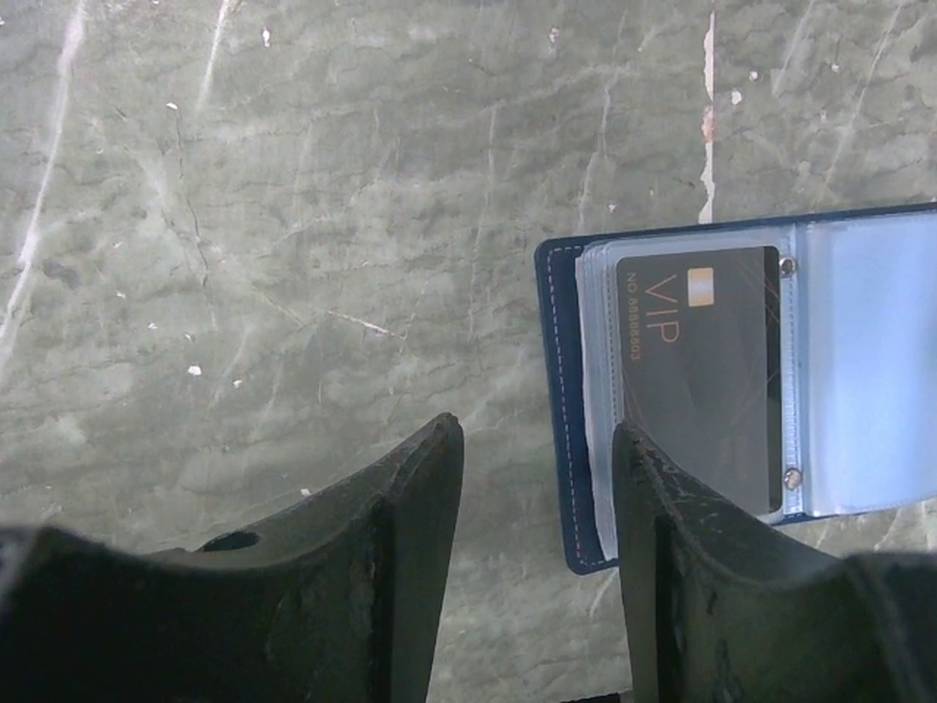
How should I move, left or right, to get my gripper in line with the card holder at (906, 340)?
Right.

Estimate how far the black credit card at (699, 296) sits to the left or right of the gripper tips.
Right by 4.6 cm.

Does the TCP fall short of the card holder at (906, 340) after 4 cm along its heading? Answer yes or no.
Yes.

Given the gripper's current pointing direction, how far ahead of the fingertips is the black credit card?
5.0 cm.

